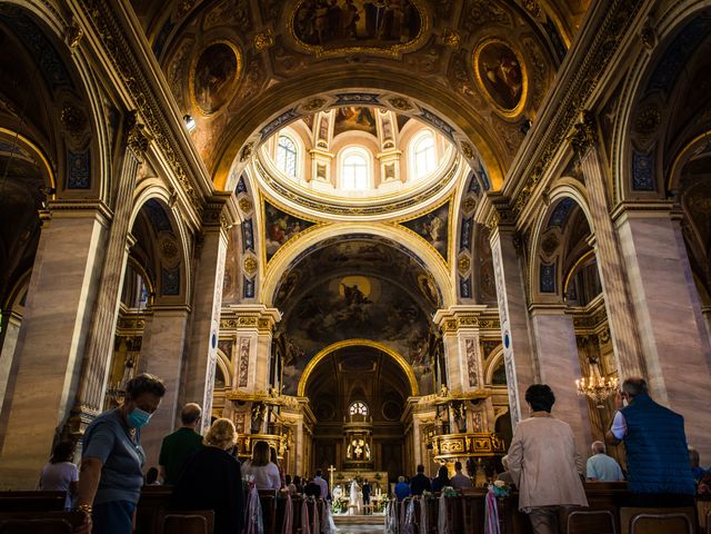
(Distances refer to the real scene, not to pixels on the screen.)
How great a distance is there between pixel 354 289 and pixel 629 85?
64.0 feet

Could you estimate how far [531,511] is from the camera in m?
3.52

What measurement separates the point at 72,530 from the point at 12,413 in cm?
477

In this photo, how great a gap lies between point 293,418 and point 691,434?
2086cm

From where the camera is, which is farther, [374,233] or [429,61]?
[374,233]

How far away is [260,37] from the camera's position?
11.7m

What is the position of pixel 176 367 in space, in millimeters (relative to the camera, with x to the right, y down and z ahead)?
(-3555, 1992, 10656)

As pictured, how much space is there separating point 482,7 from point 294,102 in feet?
15.9

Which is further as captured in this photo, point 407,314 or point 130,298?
point 407,314

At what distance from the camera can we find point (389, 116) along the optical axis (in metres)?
22.7

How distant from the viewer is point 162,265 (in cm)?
1141

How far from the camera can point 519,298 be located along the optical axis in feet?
38.5

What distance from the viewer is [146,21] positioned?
885 centimetres

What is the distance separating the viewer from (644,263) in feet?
23.8

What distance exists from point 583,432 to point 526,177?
5222mm

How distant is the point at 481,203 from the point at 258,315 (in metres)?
9.81

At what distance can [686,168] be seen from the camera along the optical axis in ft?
37.2

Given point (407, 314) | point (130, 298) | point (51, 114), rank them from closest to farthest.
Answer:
point (51, 114)
point (130, 298)
point (407, 314)

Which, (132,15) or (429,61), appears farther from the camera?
(429,61)

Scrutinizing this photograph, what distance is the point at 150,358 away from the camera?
10773 mm

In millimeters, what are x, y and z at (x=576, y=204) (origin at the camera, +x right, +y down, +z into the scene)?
(4337, -1235, 10578)

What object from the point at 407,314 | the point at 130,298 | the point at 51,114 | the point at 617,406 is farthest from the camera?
the point at 407,314

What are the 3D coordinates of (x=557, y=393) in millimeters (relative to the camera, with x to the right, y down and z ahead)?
(3957, 2475, 10555)
